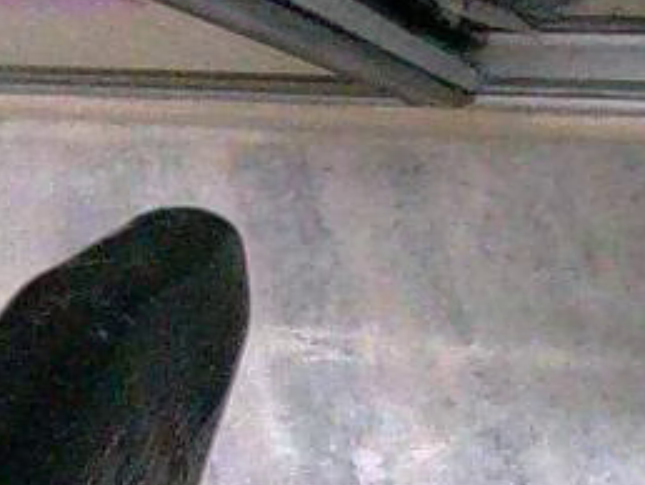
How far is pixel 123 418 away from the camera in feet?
0.244

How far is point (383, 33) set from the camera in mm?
452

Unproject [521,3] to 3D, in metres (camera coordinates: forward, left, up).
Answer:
(0.532, -0.106, 0.128)

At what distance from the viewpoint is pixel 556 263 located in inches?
26.54

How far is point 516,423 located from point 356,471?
0.421ft

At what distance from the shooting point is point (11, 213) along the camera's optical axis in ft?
2.807

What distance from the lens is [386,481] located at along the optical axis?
2.425 feet

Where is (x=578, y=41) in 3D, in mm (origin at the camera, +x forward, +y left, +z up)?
(562, -145, 114)

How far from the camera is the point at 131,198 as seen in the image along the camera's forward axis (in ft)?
2.641

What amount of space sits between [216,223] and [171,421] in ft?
0.078

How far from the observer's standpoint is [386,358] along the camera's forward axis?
2.411 ft

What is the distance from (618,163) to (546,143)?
1.98 inches

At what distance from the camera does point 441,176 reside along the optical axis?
0.708 m

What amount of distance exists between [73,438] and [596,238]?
2.047ft

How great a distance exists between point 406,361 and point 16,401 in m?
0.667

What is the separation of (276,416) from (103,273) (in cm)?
70.6

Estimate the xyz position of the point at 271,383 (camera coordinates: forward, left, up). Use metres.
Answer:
(0.778, 0.035, -0.104)

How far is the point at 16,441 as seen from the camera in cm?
6.7
